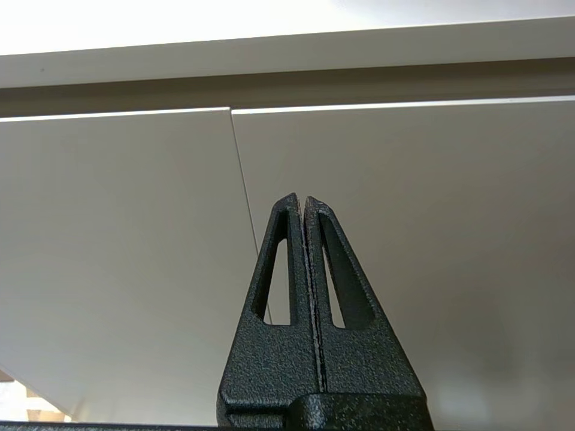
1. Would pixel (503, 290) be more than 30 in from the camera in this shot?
Nope
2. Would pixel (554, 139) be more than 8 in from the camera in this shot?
Yep
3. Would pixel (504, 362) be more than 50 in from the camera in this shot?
Nope
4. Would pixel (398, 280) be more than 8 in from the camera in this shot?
Yep
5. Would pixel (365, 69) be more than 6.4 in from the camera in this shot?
Yep
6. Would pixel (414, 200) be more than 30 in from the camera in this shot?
Nope
